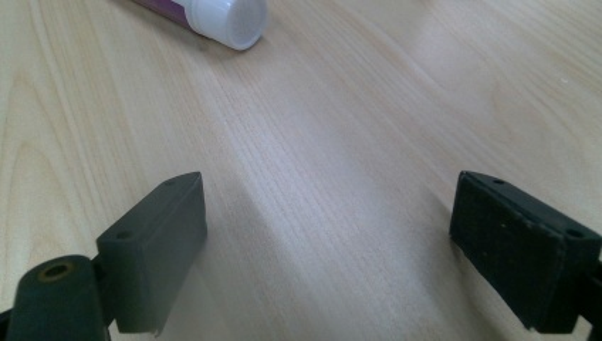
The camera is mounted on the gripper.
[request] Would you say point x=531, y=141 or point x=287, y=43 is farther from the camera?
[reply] point x=287, y=43
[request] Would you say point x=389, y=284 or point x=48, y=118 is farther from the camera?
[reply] point x=48, y=118
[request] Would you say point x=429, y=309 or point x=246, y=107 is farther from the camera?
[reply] point x=246, y=107
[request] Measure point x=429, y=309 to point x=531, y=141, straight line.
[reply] about 7.9 cm
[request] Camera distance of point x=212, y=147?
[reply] about 12.1 cm
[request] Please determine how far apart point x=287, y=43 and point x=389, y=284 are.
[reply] about 11.5 cm
